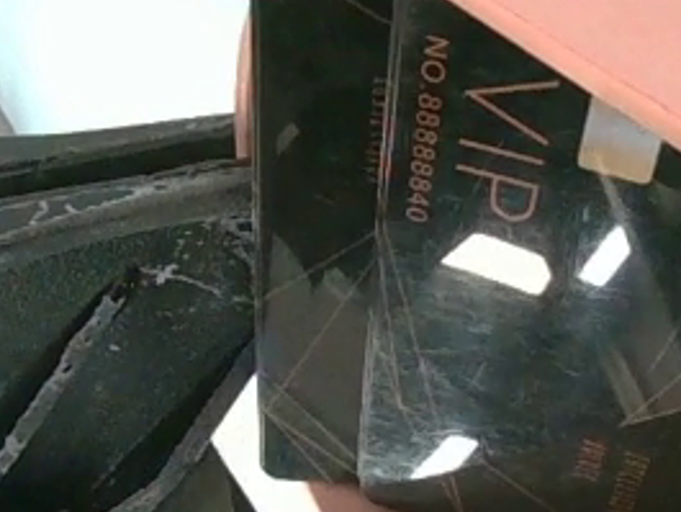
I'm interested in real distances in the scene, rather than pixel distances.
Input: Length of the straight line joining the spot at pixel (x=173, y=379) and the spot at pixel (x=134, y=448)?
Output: 0.013 metres
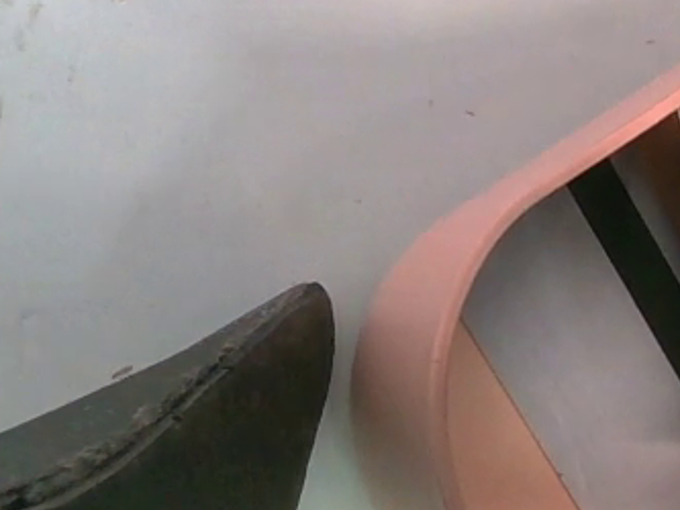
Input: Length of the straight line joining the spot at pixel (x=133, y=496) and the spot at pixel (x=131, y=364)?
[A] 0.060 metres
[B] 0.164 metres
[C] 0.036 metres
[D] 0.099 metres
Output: [A] 0.060 metres
